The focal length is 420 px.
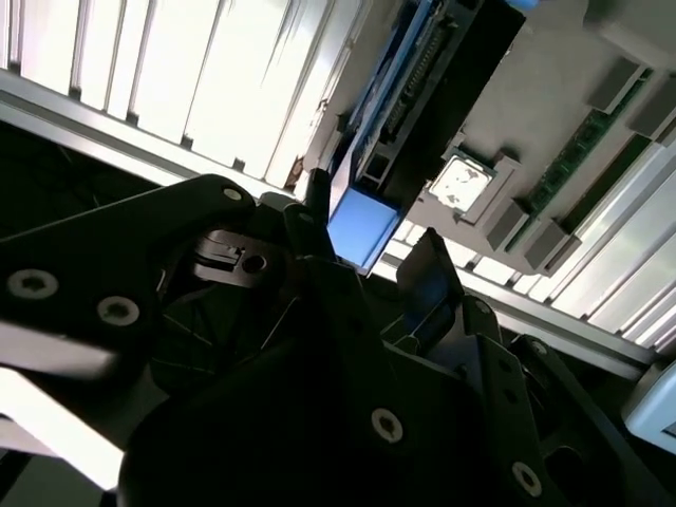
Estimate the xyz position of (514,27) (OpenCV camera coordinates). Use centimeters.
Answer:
(5.1, -6.4, 11.8)

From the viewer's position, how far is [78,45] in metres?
0.267

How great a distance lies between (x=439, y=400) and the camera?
0.084m

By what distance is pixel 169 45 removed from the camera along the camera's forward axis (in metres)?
0.265

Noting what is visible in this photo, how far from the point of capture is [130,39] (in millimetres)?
264

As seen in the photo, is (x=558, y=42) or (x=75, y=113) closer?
(x=558, y=42)

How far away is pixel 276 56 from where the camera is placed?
0.267 metres

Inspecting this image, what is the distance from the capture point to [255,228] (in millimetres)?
109

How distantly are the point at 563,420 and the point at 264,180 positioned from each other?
25.5 centimetres

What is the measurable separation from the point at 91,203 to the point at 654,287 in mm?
1337

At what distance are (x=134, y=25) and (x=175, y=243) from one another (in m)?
0.243

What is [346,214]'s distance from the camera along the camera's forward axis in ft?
0.480

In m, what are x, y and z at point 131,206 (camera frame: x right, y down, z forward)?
(-0.043, -0.009, 0.086)

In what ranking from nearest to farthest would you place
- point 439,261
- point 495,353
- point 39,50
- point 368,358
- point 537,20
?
point 368,358 → point 495,353 → point 439,261 → point 537,20 → point 39,50

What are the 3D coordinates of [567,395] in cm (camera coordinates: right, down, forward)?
(5.8, 3.6, 10.3)

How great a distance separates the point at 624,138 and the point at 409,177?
8.68 inches

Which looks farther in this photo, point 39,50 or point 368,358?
point 39,50

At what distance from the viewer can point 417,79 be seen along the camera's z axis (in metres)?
0.128

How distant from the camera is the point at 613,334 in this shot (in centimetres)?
37.2

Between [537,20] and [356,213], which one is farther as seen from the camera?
[537,20]

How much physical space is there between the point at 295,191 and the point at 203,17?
0.126m

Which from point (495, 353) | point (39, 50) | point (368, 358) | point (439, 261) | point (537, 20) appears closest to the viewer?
point (368, 358)
